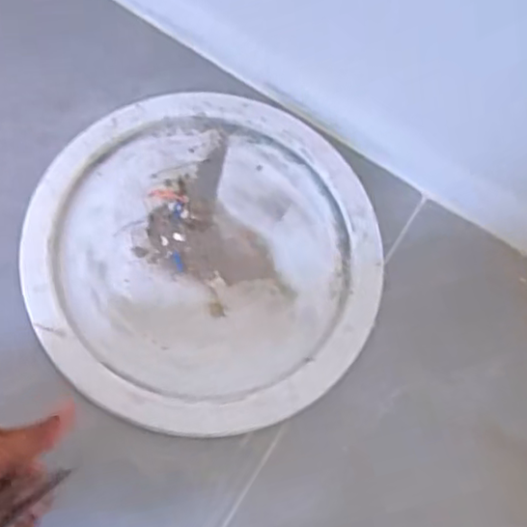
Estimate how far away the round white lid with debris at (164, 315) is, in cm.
53.7
